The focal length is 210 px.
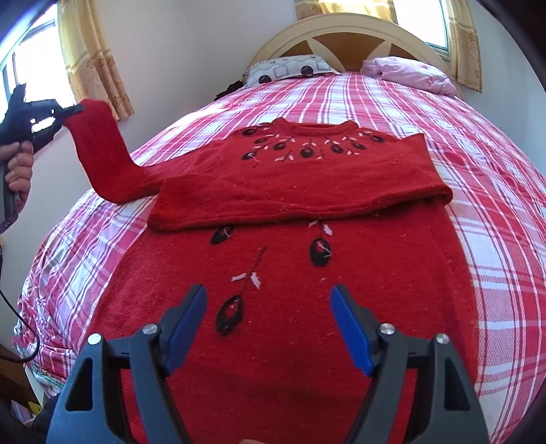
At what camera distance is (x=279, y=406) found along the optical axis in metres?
0.10

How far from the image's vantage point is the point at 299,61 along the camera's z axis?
971 mm

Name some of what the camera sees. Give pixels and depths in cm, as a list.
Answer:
- whole red sweater [300, 178]: 23.7 cm

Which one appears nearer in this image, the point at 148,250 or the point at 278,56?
the point at 148,250

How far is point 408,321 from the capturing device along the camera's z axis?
0.11 metres

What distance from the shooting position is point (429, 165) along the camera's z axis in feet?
0.65

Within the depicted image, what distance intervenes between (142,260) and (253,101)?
73.2cm

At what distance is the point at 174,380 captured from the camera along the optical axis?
0.11 meters

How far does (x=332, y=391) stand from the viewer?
94 mm

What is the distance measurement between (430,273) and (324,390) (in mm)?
117

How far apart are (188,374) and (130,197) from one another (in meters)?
0.32

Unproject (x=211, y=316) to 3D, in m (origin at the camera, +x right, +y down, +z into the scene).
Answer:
(-0.043, 0.064, 0.146)

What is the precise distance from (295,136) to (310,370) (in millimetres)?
350

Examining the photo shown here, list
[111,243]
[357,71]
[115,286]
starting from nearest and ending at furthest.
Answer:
[115,286] < [111,243] < [357,71]

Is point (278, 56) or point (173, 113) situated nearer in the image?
point (278, 56)

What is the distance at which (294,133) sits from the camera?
34.9cm

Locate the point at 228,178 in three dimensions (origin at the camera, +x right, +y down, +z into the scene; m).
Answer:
(-0.052, -0.073, 0.272)

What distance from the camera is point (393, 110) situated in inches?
17.10
